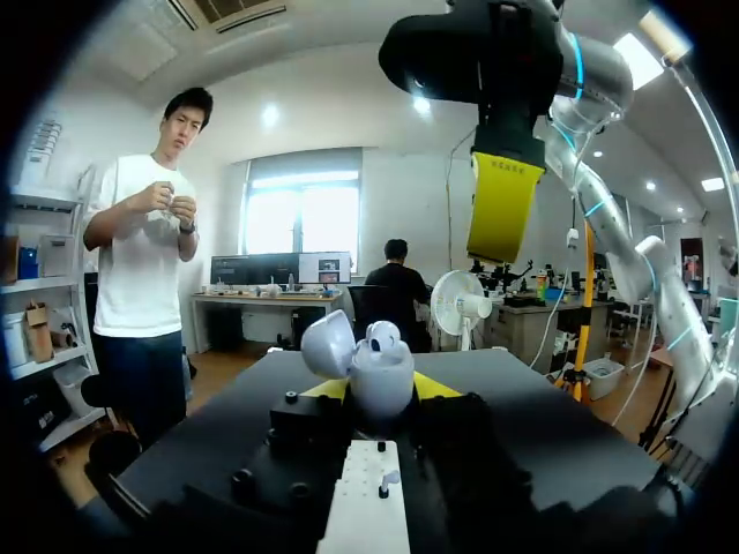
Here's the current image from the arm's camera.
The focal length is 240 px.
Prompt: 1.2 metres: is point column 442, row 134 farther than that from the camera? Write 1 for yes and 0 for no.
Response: 1

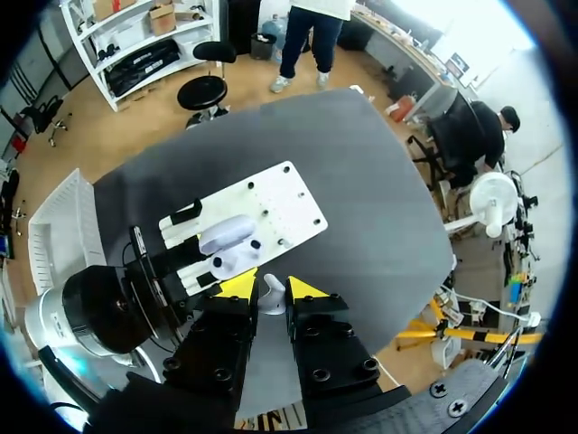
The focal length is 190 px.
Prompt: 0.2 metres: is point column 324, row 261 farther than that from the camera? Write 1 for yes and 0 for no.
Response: 1

